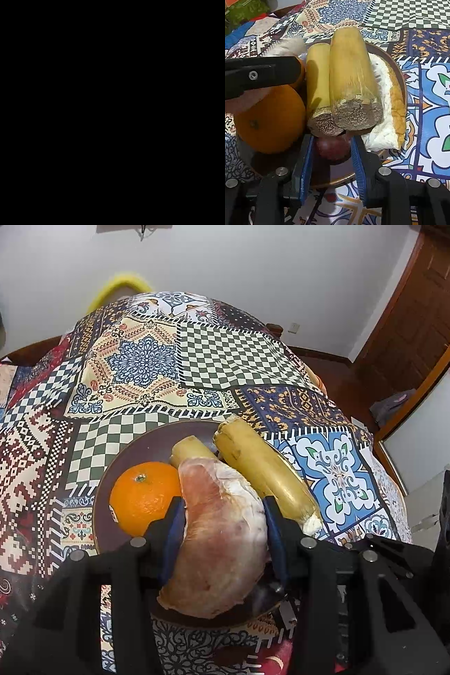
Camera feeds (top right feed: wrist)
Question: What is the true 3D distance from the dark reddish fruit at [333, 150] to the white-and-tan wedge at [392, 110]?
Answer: 5.4 cm

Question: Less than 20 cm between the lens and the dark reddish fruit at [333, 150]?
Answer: yes

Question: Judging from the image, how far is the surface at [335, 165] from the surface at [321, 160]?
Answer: 1.3 cm

